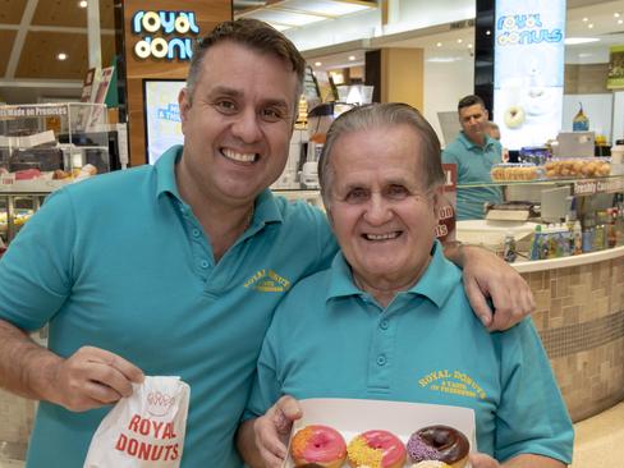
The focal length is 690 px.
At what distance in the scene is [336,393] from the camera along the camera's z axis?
144 centimetres

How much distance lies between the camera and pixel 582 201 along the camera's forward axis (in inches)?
185

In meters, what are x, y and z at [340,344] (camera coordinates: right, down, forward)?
(0.06, 0.24, 1.49)

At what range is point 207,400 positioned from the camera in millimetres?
1630

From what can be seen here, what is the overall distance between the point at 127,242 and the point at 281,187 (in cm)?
216

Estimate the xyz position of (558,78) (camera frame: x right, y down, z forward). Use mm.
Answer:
(3115, -1971, 8898)

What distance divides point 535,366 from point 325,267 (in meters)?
0.59

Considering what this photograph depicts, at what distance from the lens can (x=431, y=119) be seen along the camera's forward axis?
58.7 feet

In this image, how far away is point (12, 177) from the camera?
3860mm

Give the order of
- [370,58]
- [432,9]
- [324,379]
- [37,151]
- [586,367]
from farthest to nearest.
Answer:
[370,58] > [432,9] > [586,367] > [37,151] > [324,379]

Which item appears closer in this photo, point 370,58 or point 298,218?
point 298,218

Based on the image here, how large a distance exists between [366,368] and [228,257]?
0.44 meters

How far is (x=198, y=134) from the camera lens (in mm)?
1620

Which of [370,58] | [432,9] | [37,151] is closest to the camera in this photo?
[37,151]

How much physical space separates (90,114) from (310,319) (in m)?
3.59

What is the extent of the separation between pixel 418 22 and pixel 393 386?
13.5 meters

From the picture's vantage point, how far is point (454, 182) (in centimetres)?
279

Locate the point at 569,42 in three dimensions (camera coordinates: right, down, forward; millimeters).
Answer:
(5841, -4344, 15957)

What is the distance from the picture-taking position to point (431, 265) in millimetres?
1585

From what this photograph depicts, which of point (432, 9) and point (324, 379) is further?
point (432, 9)

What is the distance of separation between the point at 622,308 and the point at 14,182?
13.9 ft

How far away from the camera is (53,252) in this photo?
1.58 m

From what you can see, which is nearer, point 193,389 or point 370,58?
point 193,389
